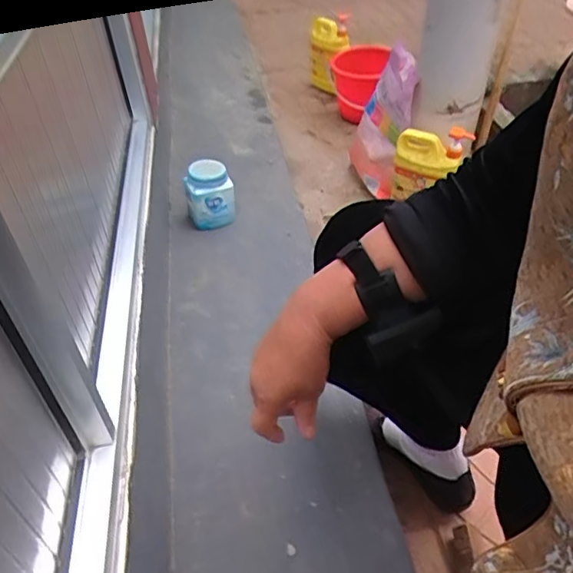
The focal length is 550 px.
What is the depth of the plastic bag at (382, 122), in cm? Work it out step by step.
Edges: (404, 48), (365, 187)
Actual span ~ 38.6 cm
Apparent span = sqrt((404 - 365)**2 + (187 - 48)**2) = 144 px
Depth = focal length * actual span / apparent span = 550 * 38.6 / 144 = 147.4 cm
